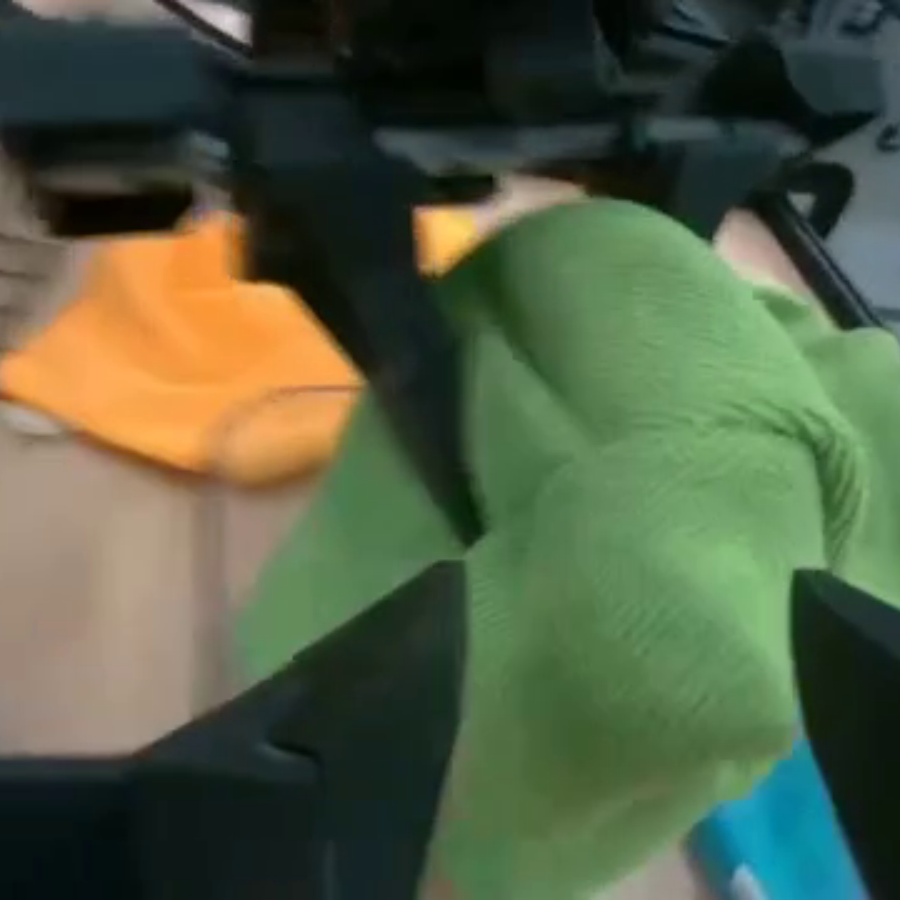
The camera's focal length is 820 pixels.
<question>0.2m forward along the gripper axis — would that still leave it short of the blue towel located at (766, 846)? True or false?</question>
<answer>False.</answer>
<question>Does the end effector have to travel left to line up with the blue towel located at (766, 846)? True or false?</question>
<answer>False.</answer>
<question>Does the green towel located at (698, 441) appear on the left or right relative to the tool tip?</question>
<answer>Right.</answer>
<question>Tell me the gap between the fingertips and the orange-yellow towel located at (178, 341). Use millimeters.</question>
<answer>305mm.</answer>
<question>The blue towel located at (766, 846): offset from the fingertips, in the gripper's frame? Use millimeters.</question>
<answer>Right: 60mm, then down: 165mm, then forward: 114mm.</answer>
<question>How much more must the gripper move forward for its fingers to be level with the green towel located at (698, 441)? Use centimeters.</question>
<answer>2.4cm.</answer>
